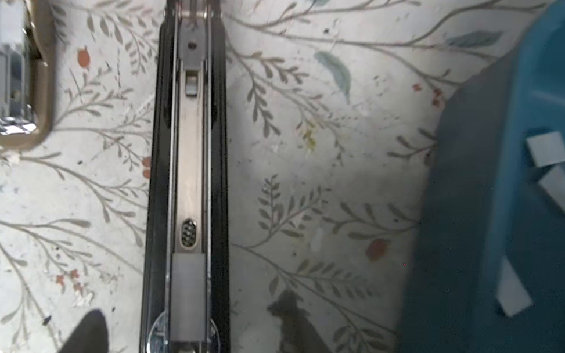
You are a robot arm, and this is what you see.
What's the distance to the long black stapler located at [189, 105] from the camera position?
Estimated at 15.0 cm.
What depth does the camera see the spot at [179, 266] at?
Roughly 14.0 cm from the viewpoint.
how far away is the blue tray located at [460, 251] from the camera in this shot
I'd say 14.2 cm.
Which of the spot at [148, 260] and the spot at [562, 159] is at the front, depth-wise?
the spot at [148, 260]
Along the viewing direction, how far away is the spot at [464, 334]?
12.9 cm.
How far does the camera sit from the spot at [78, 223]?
16.3 cm from the camera.
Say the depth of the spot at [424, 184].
Close to 19.9 cm.
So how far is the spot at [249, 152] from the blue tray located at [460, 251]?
My estimate is 8.6 cm.
